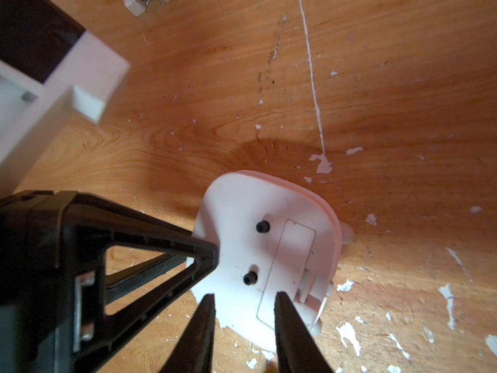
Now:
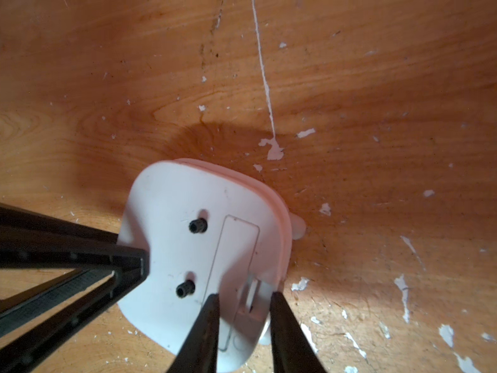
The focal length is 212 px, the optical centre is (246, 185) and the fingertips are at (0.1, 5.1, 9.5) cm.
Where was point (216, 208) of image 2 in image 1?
[278, 213]
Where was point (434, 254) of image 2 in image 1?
[481, 267]
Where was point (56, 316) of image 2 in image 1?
[156, 290]
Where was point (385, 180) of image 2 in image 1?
[431, 195]
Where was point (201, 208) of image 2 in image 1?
[265, 213]
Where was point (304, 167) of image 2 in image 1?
[351, 181]
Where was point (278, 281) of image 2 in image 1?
[330, 279]
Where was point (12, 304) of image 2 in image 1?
[117, 279]
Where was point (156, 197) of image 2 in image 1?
[227, 202]
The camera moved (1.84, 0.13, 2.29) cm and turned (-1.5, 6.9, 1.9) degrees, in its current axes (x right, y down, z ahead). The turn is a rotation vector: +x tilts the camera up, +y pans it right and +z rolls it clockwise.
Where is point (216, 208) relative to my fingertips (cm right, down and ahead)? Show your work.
Match in image 1: (278, 213)
Lens distortion: small
Corrected for the turn = (278, 213) rotated by (1.5, -6.9, -1.9) degrees = (253, 206)
Shift in x = 253 − 216 = 37 px
Pixels from centre = 253 − 246 = 7 px
Depth = (focal length × move right − pixels from centre × move ahead) / shift = (212 × 1.84 − 7 × 2.29) / 37 = (390.08 − 16.03) / 37 = 374.05 / 37 = 10.1 cm
Right of the camera = (x − centre x) × depth / focal length = (216 − 246) × 10.1 / 212 = -1.4 cm
Down from the camera = (y − centre y) × depth / focal length = (208 − 185) × 10.1 / 212 = 1.1 cm
From the fingertips = (right, down, depth) − fingertips = (-1.4, 1.1, 10.1) − (0.1, 5.1, 9.5) = (-1.5, -4.0, 0.6) cm
Between the fingers? no
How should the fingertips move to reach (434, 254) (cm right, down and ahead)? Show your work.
Match in image 1: (481, 267)
Lens distortion: small
Corrected for the turn = (481, 267) rotated by (1.5, -6.9, -1.9) degrees = (431, 245)
Shift in y = 245 − 254 = -9 px, too small to triangulate
Estimated depth ≈ 10.9 cm
Right of the camera ≈ 9.7 cm
Down from the camera ≈ 3.4 cm
From the fingertips = (right, down, depth) − fingertips = (9.7, 3.4, 10.9) − (0.1, 5.1, 9.5) = (9.6, -1.7, 1.4) cm
Between the fingers? no
